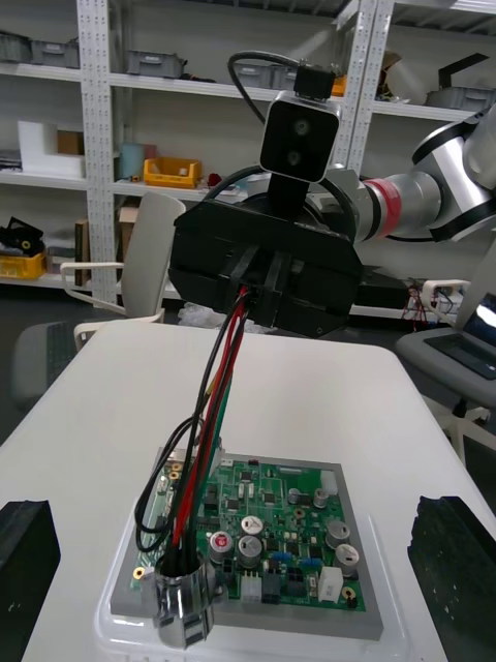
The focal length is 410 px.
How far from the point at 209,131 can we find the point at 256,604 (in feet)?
10.231

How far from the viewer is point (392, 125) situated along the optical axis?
2858mm

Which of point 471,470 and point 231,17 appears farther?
point 231,17

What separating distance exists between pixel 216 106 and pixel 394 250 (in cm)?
169.1

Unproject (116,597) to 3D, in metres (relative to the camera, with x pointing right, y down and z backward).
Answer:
(-0.093, 0.194, -0.290)

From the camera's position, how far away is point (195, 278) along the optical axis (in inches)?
10.33

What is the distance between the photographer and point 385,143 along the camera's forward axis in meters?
2.911

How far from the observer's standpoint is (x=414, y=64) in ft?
8.863

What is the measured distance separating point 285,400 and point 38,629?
523mm

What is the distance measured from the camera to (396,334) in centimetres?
306.8

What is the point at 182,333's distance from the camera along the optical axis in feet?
3.401

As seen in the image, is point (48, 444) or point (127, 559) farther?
point (48, 444)

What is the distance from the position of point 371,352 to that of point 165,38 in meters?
2.752

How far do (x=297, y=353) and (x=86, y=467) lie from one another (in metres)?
0.568

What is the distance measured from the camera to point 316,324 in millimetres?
257

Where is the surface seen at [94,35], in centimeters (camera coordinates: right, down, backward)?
(-83.4, -163.5, -222.8)

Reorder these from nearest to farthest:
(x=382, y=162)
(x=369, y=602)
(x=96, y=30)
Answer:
1. (x=369, y=602)
2. (x=96, y=30)
3. (x=382, y=162)

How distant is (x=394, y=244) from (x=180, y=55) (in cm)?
203.8

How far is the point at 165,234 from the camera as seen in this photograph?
1251 millimetres

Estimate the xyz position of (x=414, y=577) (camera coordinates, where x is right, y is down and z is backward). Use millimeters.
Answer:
(208, 303, -489)

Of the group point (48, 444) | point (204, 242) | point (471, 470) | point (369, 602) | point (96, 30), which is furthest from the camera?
point (96, 30)

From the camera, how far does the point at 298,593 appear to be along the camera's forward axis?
0.296m

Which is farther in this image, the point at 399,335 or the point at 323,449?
the point at 399,335
